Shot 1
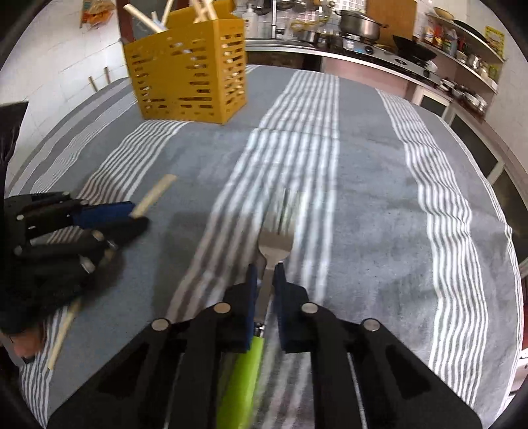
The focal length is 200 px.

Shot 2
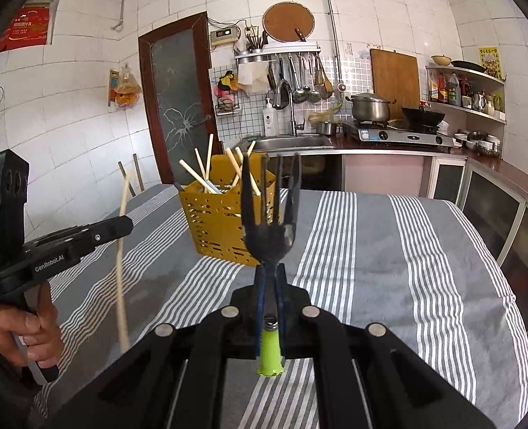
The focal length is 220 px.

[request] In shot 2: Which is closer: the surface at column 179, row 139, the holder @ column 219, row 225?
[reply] The holder @ column 219, row 225.
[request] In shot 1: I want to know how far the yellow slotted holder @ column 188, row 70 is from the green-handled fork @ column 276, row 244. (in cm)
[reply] 21.2 cm.
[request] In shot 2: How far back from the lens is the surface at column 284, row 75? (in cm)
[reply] 125.7 cm.
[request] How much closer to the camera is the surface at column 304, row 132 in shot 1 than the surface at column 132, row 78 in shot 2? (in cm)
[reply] 108.0 cm.
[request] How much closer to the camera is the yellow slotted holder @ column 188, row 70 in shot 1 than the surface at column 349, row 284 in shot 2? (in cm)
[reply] 10.8 cm.
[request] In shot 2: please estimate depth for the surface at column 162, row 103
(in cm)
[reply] 149.7 cm.
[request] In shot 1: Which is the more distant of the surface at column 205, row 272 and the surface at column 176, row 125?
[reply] The surface at column 176, row 125.
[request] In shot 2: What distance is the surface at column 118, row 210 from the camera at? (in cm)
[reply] 59.9 cm.
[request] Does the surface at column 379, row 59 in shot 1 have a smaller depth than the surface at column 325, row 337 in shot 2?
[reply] No.
